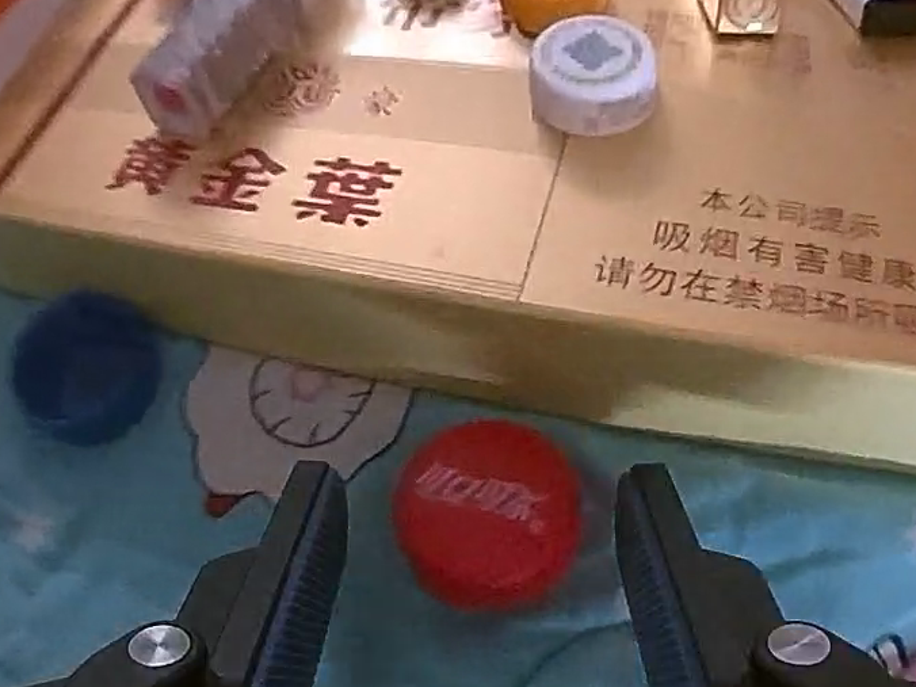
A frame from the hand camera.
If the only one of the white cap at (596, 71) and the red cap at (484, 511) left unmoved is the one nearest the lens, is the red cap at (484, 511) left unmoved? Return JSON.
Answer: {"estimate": "yes"}
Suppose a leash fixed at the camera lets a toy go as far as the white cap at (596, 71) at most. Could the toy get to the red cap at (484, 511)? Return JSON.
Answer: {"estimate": "yes"}
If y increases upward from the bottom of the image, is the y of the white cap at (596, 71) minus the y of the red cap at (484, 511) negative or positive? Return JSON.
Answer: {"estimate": "positive"}
